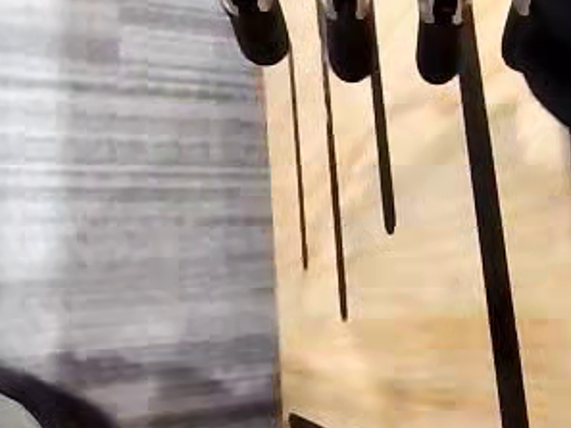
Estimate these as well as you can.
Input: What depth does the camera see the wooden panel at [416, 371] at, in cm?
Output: roughly 32.6 centimeters
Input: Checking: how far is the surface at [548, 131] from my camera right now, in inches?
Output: roughly 8.2 inches
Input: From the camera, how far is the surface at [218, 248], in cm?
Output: roughly 72.4 centimeters
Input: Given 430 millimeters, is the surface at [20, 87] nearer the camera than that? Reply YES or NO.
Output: NO
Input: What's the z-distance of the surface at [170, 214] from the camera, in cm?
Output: roughly 72.1 centimeters
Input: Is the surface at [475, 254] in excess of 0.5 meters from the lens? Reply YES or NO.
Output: NO
